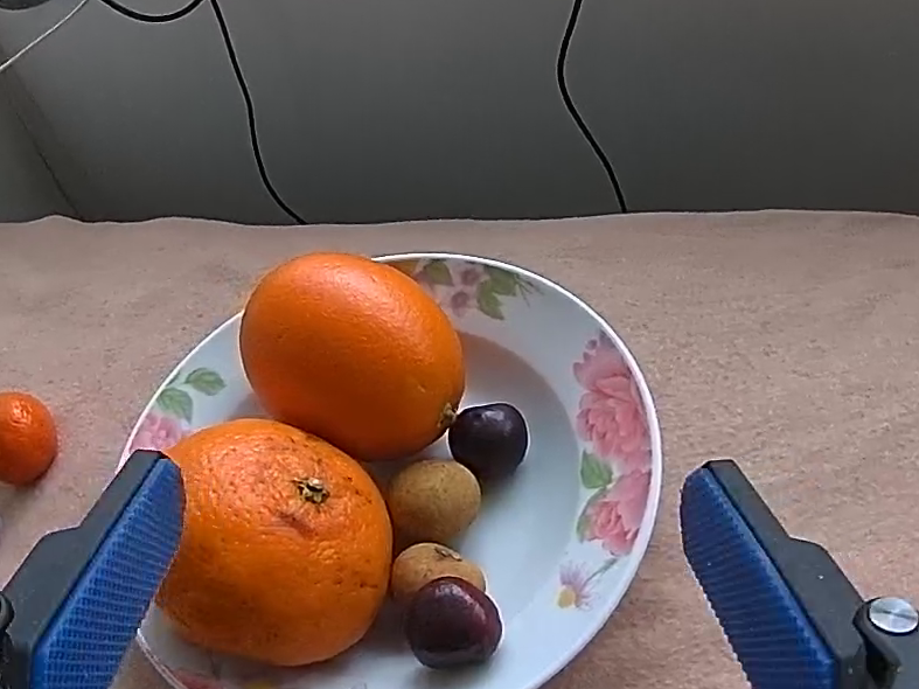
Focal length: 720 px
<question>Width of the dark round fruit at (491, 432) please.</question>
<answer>roughly 1.0 inches</answer>
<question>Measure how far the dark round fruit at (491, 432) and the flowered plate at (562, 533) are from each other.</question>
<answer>roughly 1.6 inches</answer>
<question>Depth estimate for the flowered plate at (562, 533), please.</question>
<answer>Roughly 7.7 inches from the viewpoint.</answer>
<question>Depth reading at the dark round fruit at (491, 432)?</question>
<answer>8.7 inches.</answer>
